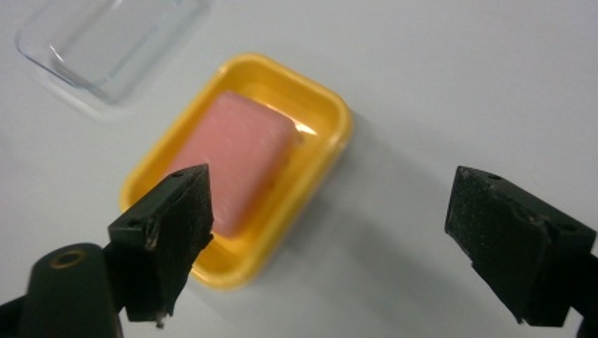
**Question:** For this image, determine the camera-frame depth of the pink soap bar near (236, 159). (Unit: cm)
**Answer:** 17.0 centimeters.

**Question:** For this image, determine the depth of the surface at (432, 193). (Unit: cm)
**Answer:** 19.7 centimeters.

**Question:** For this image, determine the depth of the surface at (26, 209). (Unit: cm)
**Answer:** 21.6 centimeters.

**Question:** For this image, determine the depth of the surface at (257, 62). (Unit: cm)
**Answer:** 19.6 centimeters.

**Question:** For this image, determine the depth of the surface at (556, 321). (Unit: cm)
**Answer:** 6.7 centimeters.

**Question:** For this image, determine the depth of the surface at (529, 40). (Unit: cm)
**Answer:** 22.9 centimeters.

